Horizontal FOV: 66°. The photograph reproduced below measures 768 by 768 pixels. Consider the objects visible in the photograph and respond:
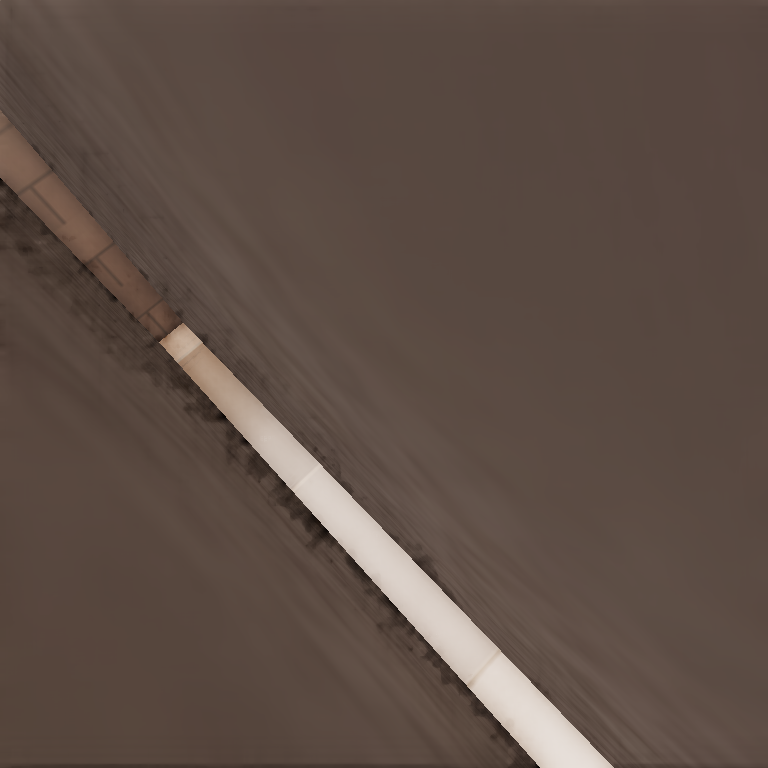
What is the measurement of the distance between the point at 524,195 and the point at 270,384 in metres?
0.659

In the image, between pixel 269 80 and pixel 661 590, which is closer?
pixel 269 80

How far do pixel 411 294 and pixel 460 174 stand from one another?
0.054m

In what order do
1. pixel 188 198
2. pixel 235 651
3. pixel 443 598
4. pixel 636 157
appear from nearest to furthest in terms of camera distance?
pixel 636 157 → pixel 235 651 → pixel 188 198 → pixel 443 598

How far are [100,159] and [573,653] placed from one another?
0.468 m

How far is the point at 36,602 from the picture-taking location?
0.067 m

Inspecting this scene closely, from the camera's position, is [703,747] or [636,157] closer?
[636,157]

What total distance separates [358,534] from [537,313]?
1100 mm

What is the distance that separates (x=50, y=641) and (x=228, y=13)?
111 millimetres

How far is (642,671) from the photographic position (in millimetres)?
248

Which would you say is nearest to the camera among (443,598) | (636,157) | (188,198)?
(636,157)

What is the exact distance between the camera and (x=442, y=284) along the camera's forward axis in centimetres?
12.7

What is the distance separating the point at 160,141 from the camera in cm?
23.8

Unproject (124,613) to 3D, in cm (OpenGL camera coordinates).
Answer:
(-3.7, -3.3, -8.4)

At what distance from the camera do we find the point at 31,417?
0.118 meters

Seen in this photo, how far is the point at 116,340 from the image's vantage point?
44.1 cm

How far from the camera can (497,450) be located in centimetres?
18.2

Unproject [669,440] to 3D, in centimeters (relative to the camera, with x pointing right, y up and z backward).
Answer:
(4.9, -1.0, -10.1)

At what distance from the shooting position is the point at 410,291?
144mm

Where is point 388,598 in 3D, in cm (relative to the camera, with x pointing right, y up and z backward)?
(0.8, -39.1, -107.8)

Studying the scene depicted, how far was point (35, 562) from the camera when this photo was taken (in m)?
0.074

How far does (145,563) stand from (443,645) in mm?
1017

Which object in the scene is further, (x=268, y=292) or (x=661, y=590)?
(x=268, y=292)
